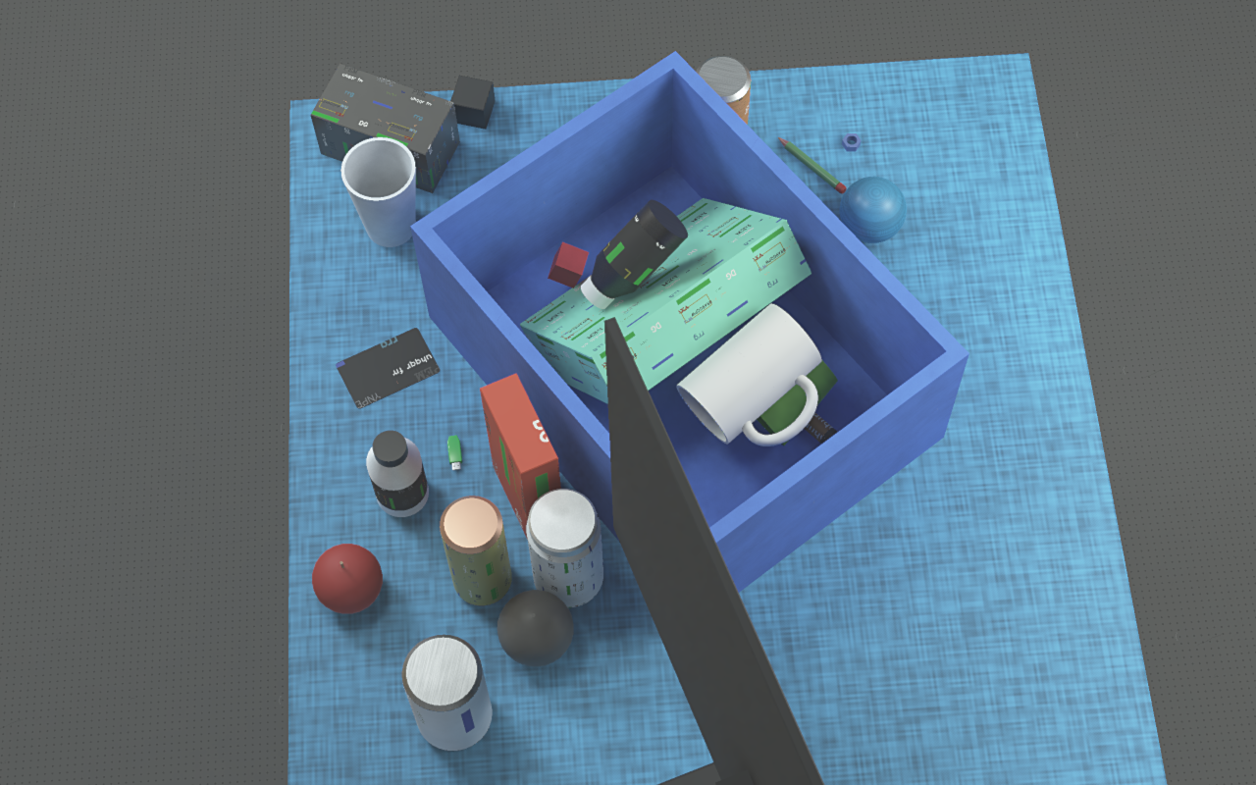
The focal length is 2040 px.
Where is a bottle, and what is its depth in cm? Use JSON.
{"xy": [634, 254], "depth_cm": 179.3}
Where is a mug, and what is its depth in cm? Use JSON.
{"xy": [754, 378], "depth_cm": 177.2}
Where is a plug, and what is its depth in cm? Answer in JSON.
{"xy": [454, 452], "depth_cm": 188.8}
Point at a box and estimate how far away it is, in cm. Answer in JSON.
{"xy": [675, 298], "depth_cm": 179.0}
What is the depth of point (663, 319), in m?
1.789
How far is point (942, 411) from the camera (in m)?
1.826
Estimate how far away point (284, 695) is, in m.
2.543
